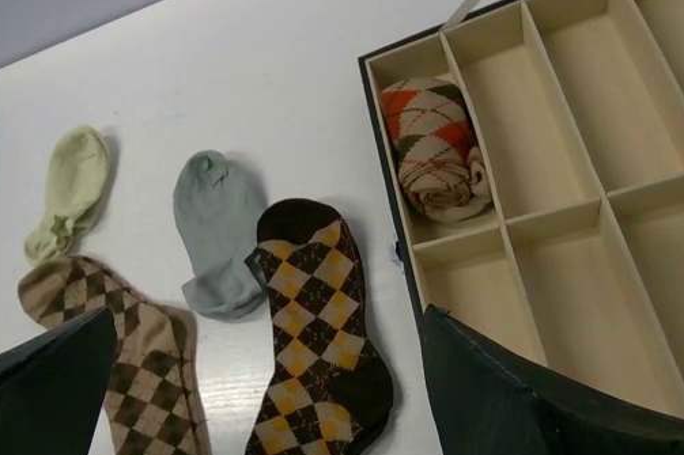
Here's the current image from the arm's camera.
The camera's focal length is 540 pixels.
If you slide a sheet of paper up over the printed photo from its bottom edge, which of the small grey ankle sock at <216, 200> or the argyle sock at <151, 401> gets hidden first? The argyle sock
To drag a selection box from the center of the small grey ankle sock at <216, 200> to the center of the argyle sock at <151, 401> in top-origin pixel coordinates, would the y displacement be positive or negative? Positive
